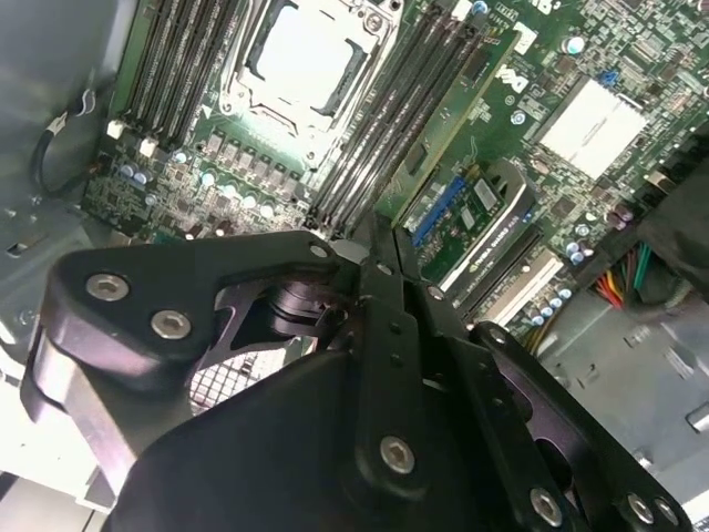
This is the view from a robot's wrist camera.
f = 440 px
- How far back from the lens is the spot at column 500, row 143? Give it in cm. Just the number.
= 26.2
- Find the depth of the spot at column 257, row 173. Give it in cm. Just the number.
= 27.4
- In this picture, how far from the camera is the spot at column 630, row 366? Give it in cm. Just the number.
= 24.8
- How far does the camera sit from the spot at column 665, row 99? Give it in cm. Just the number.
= 24.5
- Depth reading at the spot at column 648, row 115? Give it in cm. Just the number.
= 25.0
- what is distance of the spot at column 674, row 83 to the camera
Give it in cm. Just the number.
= 24.1
